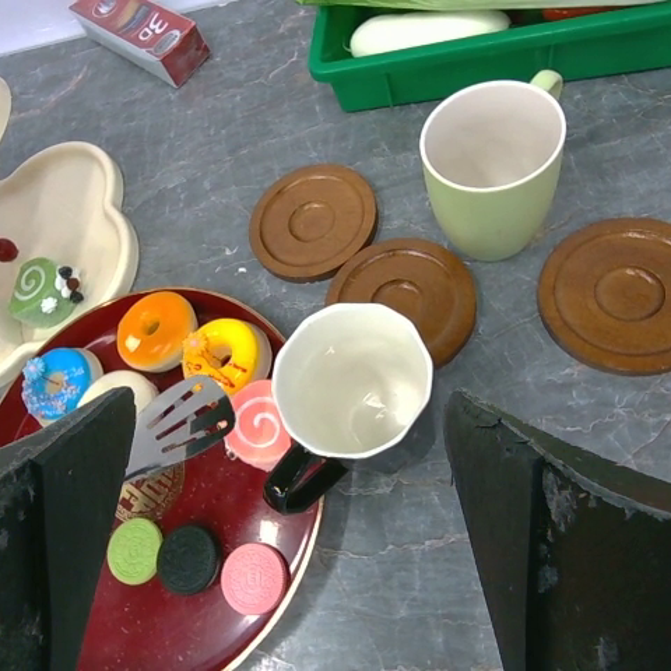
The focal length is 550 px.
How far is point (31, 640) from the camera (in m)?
0.092
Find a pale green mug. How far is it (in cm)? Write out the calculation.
Position in the image: (494, 139)
Opposite edges: (486, 83), (513, 253)
Apparent span = √((513 - 486)² + (253 - 83)²) = 172 px
Physical span ≈ 11.2 cm
Distance from the camera = focal length · physical span / apparent span = 550 · 11.2 / 172 = 35.8 cm
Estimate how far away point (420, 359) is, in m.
0.274
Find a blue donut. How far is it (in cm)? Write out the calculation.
Position in the image: (65, 369)
Opposite edges: (23, 398), (90, 369)
Apparent span = √((90 - 23)² + (398 - 369)²) = 73 px
Physical span ≈ 6.0 cm
Distance from the camera = focal length · physical span / apparent span = 550 · 6.0 / 73 = 45.2 cm
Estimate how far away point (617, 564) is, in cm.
7.2
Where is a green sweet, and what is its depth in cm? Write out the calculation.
Position in the image: (39, 306)
Opposite edges: (23, 264), (50, 326)
Apparent span = √((50 - 23)² + (326 - 264)²) = 68 px
Physical span ≈ 6.3 cm
Distance from the camera = focal length · physical span / apparent span = 550 · 6.3 / 68 = 51.0 cm
